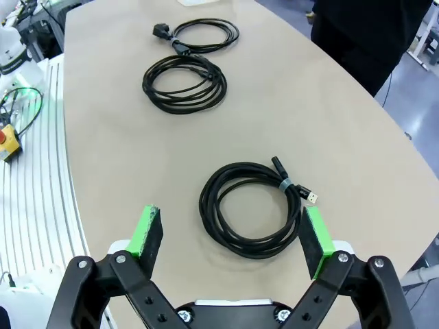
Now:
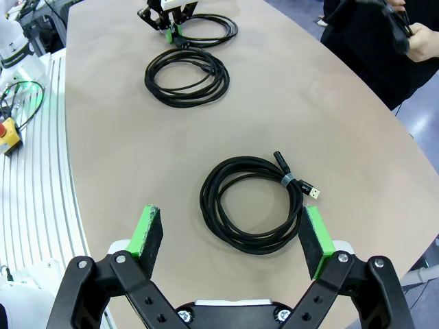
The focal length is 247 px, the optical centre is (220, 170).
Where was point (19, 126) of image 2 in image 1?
[18, 132]
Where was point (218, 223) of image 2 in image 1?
[217, 229]
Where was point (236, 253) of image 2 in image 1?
[236, 257]
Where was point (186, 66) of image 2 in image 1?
[184, 71]
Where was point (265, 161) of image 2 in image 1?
[263, 167]
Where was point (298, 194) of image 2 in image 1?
[296, 199]
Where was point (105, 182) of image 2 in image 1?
[105, 189]
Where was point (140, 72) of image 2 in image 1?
[139, 78]
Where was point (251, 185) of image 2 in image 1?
[250, 190]
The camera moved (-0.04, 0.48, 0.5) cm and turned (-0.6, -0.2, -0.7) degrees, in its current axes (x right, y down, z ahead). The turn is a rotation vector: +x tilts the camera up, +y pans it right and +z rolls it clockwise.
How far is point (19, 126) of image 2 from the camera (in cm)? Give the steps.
Match in image 1: (18, 132)
Lens distortion: too large to triangulate
Depth by eye ≈ 59.0 cm
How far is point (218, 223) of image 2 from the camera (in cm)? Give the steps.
Match in image 1: (217, 229)
Lens distortion: small
With the camera's turn undone = (217, 229) rotated by (0.6, 0.2, 0.7) degrees = (217, 226)
Shift in y = 226 − 223 = 3 px, too small to triangulate
Depth by eye ≈ 30.0 cm
